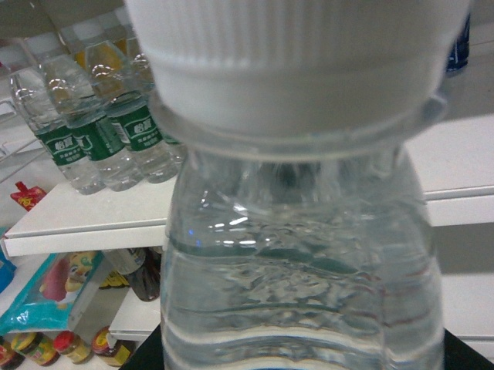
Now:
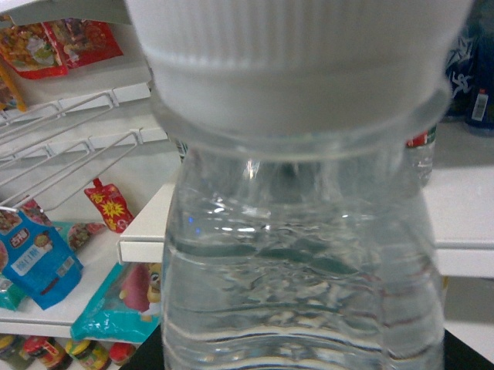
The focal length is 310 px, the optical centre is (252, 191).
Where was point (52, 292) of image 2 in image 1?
out of view
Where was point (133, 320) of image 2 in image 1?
[49, 309]
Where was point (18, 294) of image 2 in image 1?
out of view
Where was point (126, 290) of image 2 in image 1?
[46, 283]
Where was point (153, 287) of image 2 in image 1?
[71, 277]
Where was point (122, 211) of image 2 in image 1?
hidden
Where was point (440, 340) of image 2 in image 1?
on the gripper
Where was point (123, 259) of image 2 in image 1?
[10, 254]
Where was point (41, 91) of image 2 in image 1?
out of view
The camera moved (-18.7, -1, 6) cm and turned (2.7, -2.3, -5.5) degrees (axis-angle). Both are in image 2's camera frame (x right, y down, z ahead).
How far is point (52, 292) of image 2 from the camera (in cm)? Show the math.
Same point in image 1: out of view, so can't triangulate
Estimated depth ≈ 68.3 cm
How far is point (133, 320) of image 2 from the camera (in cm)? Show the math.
Same point in image 1: (49, 309)
Lens distortion: small
Without the rotation = (49, 309) rotated by (-2.7, 2.3, 5.5) degrees = (52, 303)
Disparity in x = 52 − 133 = -81 px
Pixels from centre = 52 − 252 = -200 px
Depth = (focal length × move right − pixels from centre × move ahead) ÷ disparity = (310 × (-18.7) − (-200) × 6) ÷ (-81) = (-5797 − (-1200)) ÷ (-81) = -4597 ÷ (-81) = 56.8 cm
